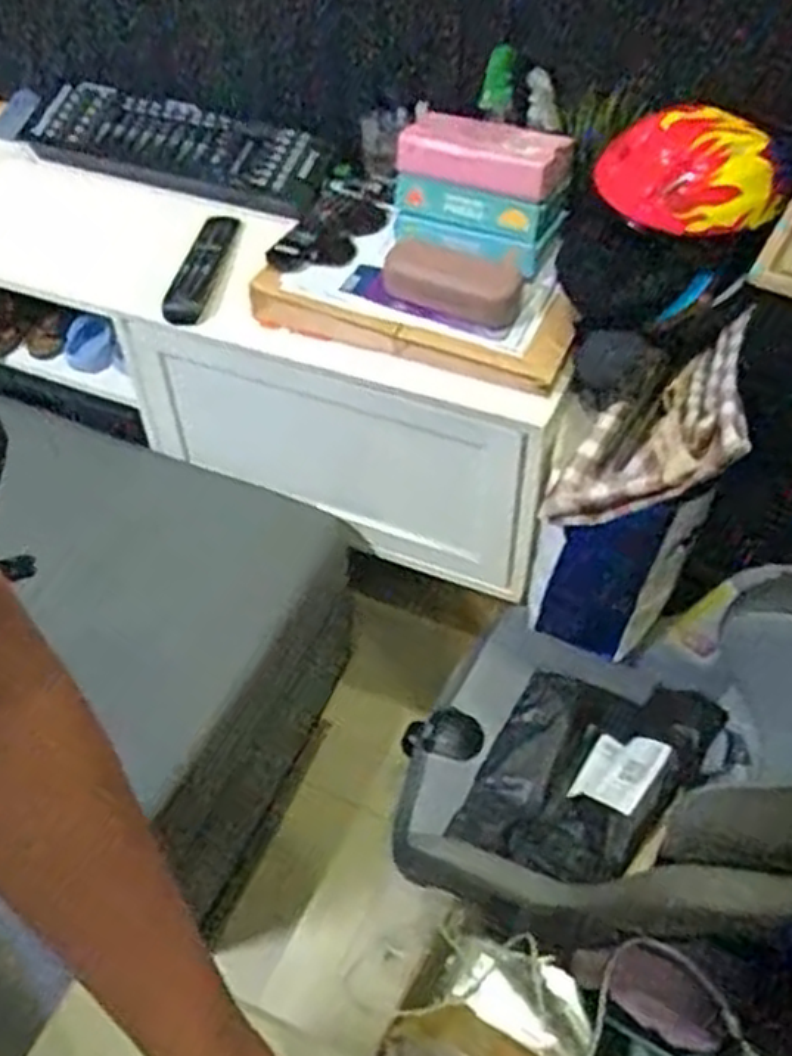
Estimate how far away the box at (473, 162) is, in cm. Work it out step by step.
Endpoints: (398, 136), (569, 173)
True size ~ 20.5 cm
Apparent size = sqrt((569 - 398)**2 + (173 - 136)**2) = 175 px
Focal length ~ 990 px
Depth = focal length * true size / apparent size = 990 * 20.5 / 175 = 116.0 cm
